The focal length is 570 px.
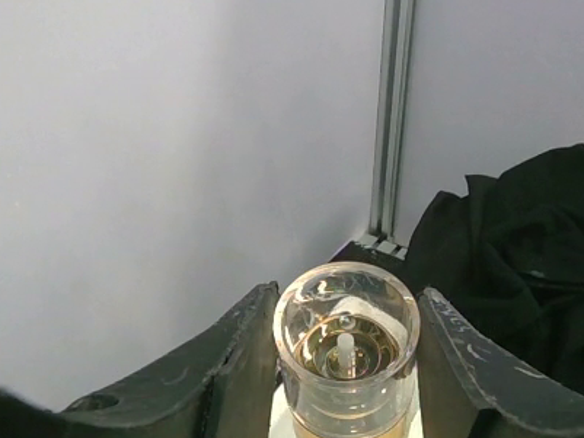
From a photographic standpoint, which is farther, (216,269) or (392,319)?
(216,269)

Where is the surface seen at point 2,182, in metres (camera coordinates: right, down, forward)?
(-0.164, -0.021, 0.341)

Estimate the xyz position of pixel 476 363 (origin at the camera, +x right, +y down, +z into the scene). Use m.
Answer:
(0.030, 0.023, 0.089)

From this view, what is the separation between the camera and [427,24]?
64.9cm

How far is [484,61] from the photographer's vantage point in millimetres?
632

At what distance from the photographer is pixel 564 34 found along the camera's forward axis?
0.568 meters

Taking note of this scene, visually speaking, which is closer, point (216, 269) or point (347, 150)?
point (216, 269)

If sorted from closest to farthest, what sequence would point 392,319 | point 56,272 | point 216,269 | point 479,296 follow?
point 392,319
point 56,272
point 479,296
point 216,269

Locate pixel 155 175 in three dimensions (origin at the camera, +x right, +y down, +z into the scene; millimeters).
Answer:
(-101, -32, 438)

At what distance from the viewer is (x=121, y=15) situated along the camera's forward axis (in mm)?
369

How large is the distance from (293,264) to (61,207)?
1.079 ft

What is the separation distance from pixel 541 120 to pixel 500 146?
0.195 feet

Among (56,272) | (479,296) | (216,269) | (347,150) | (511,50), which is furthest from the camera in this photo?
(347,150)

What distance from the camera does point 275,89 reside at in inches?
20.86

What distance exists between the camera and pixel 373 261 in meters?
0.745

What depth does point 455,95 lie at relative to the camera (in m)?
0.672

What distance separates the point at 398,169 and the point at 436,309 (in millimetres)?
660

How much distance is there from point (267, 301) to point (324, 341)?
0.017m

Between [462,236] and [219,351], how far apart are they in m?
0.430

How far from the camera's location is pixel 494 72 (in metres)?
0.631

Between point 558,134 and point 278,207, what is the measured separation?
328 millimetres

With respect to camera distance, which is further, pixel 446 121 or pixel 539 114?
pixel 446 121

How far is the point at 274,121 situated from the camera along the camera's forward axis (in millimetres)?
544
